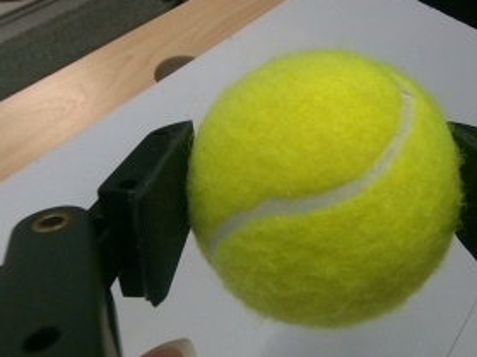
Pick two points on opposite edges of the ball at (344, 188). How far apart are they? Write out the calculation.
Actual size ≈ 6.7 cm
Edge pixels: (188, 188), (460, 188)
Apparent size = 460 − 188 = 272 px
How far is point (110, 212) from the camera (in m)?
0.076
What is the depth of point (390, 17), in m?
0.407
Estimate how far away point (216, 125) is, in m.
0.091
